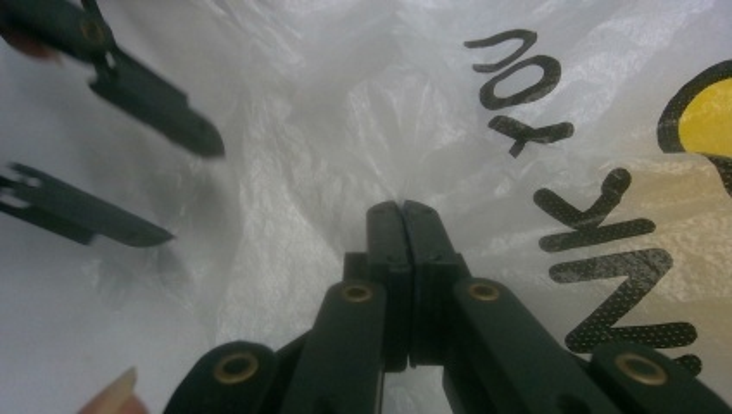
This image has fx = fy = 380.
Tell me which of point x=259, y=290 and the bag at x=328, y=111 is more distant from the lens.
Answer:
the bag at x=328, y=111
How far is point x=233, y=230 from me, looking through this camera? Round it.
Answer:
about 16 centimetres
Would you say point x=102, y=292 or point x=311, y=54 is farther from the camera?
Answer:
point x=311, y=54
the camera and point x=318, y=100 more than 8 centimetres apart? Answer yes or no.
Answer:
yes
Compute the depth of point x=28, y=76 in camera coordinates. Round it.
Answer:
about 18 centimetres
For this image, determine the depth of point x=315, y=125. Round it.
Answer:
about 17 centimetres
